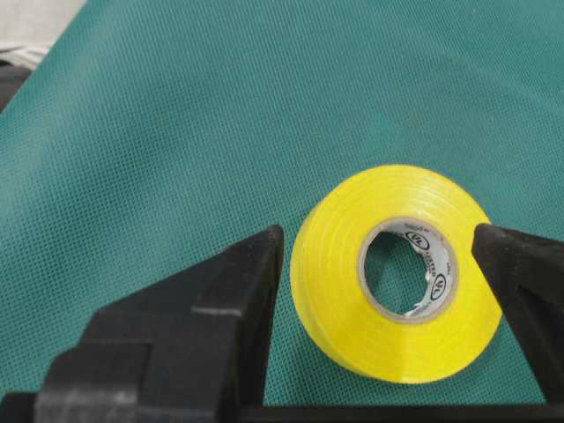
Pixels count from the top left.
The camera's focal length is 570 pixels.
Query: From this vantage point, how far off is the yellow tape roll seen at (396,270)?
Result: 21.3 centimeters or so.
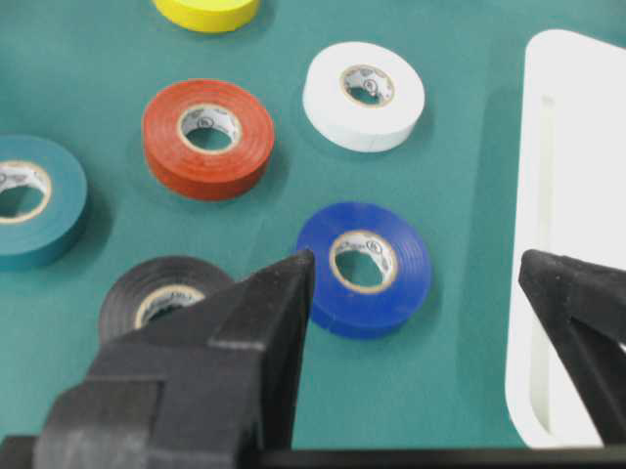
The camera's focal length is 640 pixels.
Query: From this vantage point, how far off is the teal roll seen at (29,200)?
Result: 34.0 centimeters or so.
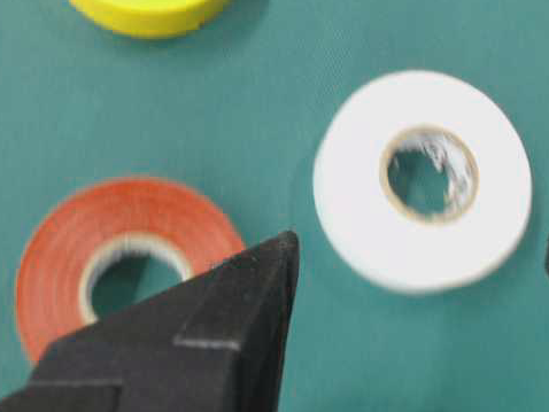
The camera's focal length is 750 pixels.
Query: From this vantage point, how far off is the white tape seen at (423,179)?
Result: 28.2 centimeters or so.
